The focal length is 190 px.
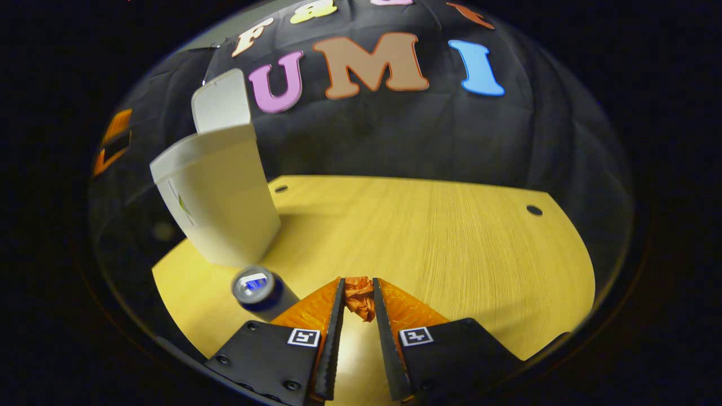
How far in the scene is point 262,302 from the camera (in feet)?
0.442

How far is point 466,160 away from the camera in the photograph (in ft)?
1.700

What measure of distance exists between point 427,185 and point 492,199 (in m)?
0.216

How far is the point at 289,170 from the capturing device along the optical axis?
2.603 ft

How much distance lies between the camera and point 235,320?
0.702 feet

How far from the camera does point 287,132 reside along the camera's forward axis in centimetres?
66.6

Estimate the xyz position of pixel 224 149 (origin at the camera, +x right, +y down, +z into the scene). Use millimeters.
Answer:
(-206, -128, 219)

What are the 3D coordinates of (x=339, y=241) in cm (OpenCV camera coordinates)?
(-3.1, 4.5, 37.0)

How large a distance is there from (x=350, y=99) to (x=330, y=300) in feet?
2.199

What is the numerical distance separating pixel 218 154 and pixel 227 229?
0.138 meters

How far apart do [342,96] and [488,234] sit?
64.9 cm

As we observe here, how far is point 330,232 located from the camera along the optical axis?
1.312 ft

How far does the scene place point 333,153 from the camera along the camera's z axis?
676 millimetres

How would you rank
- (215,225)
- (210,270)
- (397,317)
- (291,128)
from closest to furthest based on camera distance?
(397,317), (215,225), (210,270), (291,128)

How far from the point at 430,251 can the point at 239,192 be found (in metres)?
0.358

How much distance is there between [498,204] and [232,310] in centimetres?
68.1

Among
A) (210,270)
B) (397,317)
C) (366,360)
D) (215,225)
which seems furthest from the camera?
(210,270)

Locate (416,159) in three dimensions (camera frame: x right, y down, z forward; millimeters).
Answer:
(212, -242, 585)

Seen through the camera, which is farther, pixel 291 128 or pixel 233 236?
pixel 291 128

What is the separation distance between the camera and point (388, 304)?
0.108m

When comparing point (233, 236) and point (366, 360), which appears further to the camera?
point (233, 236)

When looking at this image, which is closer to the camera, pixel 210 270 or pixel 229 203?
pixel 229 203

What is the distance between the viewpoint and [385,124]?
1.779ft
